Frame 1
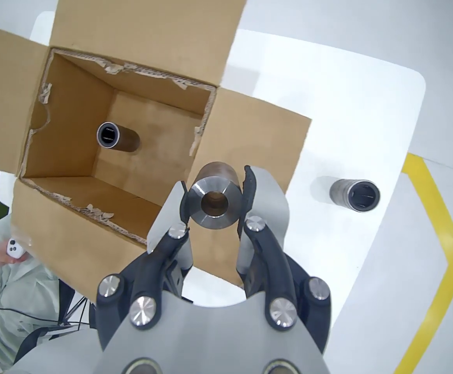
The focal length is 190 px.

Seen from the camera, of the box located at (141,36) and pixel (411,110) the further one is pixel (411,110).
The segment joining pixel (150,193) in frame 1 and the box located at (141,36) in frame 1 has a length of 29.0 cm.
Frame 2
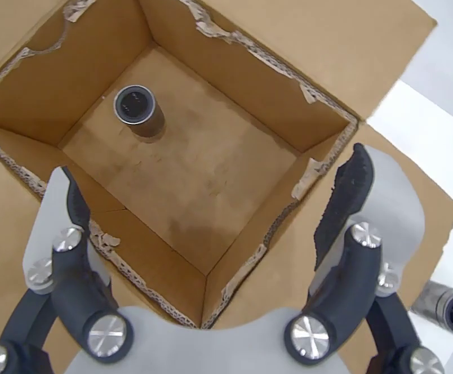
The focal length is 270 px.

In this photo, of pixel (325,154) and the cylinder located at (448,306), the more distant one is the cylinder located at (448,306).
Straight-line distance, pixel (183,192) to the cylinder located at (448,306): 35.4 cm.
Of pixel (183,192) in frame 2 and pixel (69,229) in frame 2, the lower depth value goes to pixel (69,229) in frame 2.
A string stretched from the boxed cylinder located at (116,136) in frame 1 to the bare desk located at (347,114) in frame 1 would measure 44.5 cm.
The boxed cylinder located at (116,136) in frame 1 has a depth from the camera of 34.3 cm.
